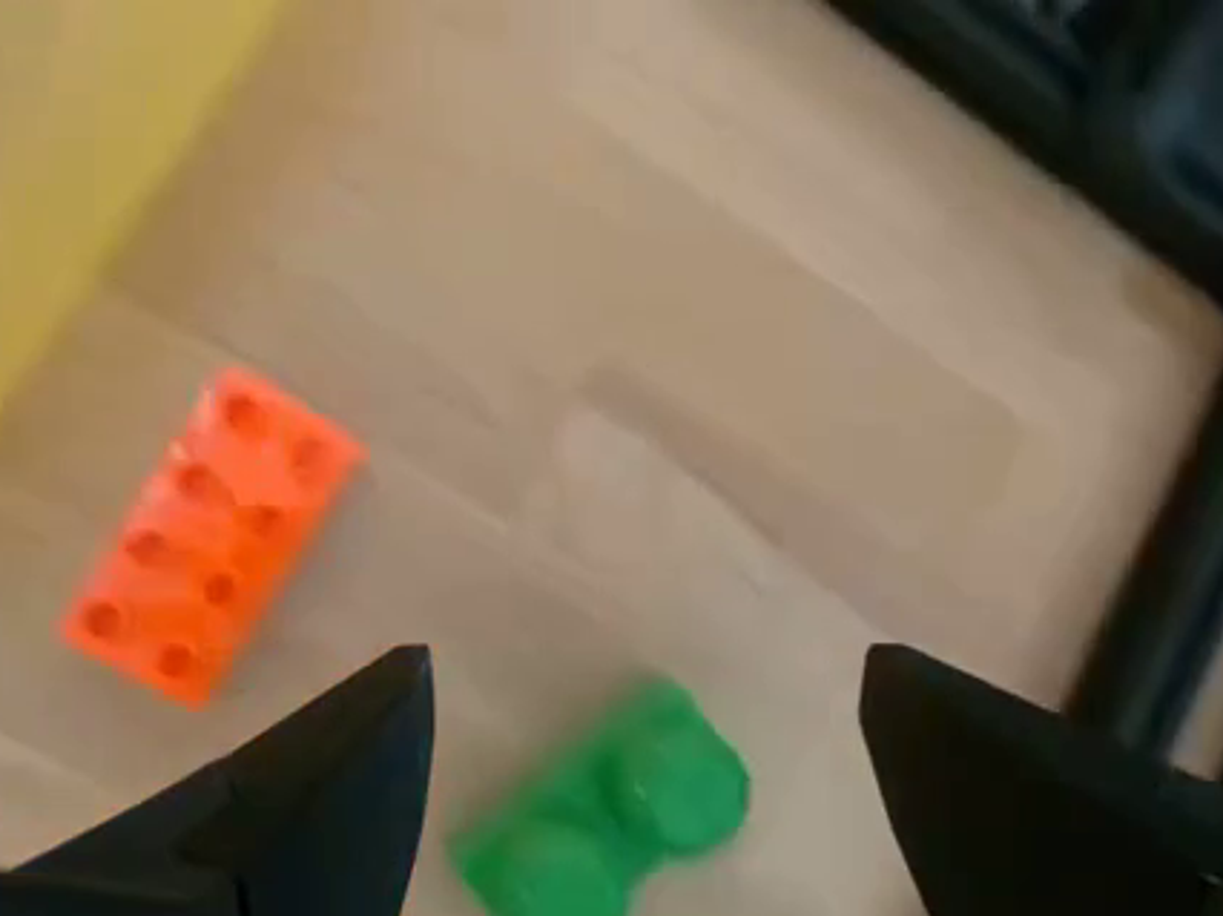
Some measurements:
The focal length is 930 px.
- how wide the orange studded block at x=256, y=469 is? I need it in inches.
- Somewhere near 1.2 inches.
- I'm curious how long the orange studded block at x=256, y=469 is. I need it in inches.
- I'd guess 2.4 inches.
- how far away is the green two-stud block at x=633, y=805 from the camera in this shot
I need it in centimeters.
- Approximately 18.8 centimeters.
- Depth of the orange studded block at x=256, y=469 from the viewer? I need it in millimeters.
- The camera is 181 millimeters from the orange studded block at x=256, y=469.
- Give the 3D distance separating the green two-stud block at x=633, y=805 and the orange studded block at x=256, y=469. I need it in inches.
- My estimate is 3.9 inches.
